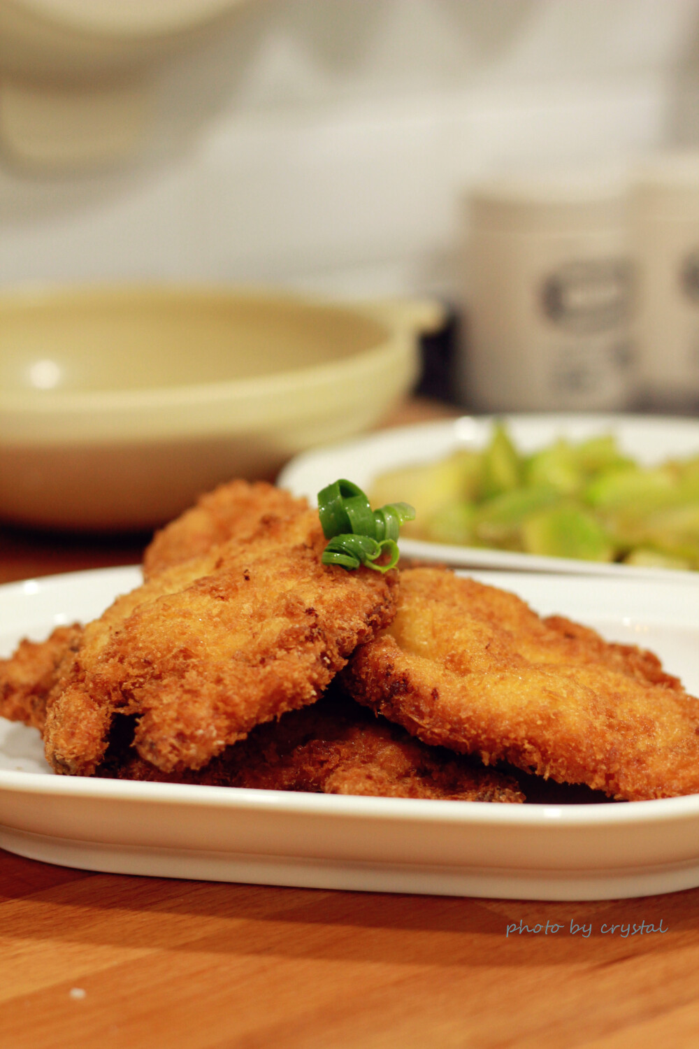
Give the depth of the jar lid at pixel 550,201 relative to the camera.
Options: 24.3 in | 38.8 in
38.8 in

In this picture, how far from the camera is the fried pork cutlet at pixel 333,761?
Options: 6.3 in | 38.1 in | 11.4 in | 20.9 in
20.9 in

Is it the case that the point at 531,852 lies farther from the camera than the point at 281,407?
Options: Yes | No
No

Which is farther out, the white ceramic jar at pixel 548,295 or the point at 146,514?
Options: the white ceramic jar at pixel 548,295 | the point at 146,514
the white ceramic jar at pixel 548,295

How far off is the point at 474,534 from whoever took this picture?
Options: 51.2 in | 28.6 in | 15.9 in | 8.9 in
28.6 in

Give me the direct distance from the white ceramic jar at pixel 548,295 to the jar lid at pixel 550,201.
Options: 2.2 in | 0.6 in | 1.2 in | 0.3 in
2.2 in

